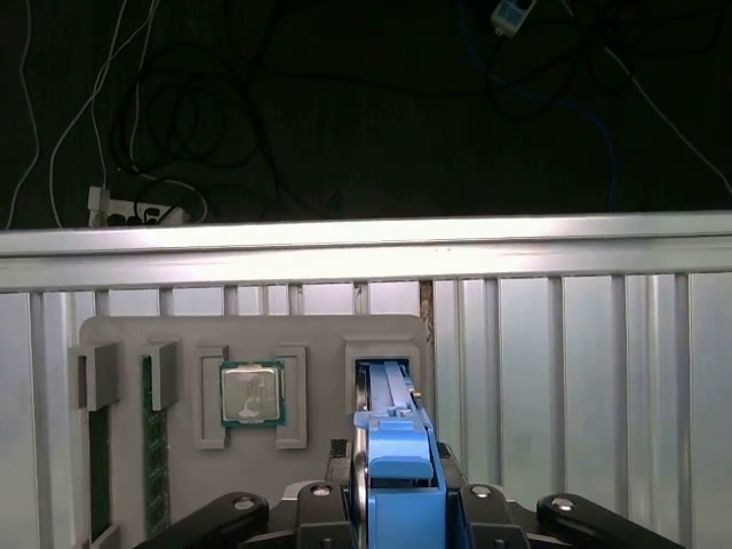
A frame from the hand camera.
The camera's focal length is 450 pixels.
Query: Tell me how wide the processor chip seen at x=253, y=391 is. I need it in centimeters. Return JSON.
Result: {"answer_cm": 3.6}
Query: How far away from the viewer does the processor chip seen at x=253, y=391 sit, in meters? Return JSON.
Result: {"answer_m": 0.257}
